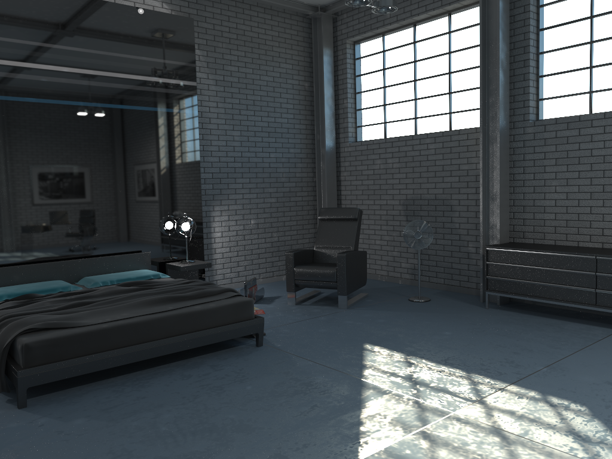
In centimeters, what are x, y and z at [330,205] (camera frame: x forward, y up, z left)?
(797, 35, -37)

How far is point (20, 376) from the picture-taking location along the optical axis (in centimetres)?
336

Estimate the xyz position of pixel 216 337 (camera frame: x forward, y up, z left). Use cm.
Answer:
(427, -87, 72)

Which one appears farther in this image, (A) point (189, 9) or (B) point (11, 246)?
(A) point (189, 9)

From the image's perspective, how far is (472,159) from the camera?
20.8ft

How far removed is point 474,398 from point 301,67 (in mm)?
5844

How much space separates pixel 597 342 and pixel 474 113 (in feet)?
10.3

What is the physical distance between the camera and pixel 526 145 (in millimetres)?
5798

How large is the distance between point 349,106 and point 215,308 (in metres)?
4.54

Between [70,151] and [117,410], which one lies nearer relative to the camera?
[117,410]

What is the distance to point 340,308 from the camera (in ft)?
19.4

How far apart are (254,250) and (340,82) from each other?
282 cm

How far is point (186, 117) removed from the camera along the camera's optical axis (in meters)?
6.58

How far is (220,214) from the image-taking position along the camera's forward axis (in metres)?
7.12

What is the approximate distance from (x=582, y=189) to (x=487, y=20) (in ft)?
6.88

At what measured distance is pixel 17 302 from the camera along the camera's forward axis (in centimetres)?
447

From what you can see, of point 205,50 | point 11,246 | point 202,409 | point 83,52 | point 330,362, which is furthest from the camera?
point 205,50

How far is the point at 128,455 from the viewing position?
277cm

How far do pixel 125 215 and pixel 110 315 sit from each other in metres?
2.34

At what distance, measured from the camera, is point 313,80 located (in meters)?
7.96

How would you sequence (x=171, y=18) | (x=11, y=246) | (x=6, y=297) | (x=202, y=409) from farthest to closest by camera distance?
(x=171, y=18), (x=11, y=246), (x=6, y=297), (x=202, y=409)

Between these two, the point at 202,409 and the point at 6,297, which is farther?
the point at 6,297

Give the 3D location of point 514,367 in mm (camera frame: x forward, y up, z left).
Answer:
(3890, -1015, -1529)
